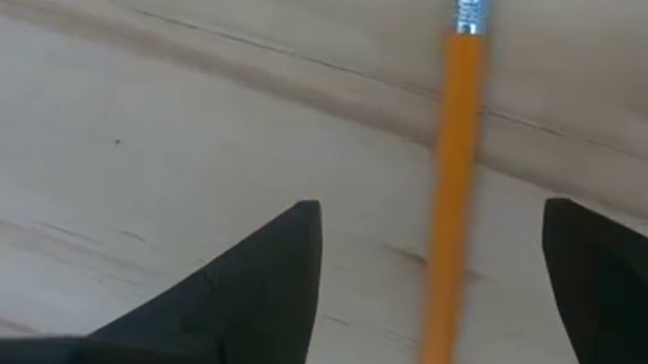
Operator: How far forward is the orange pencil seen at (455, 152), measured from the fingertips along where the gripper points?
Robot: ~1.3cm
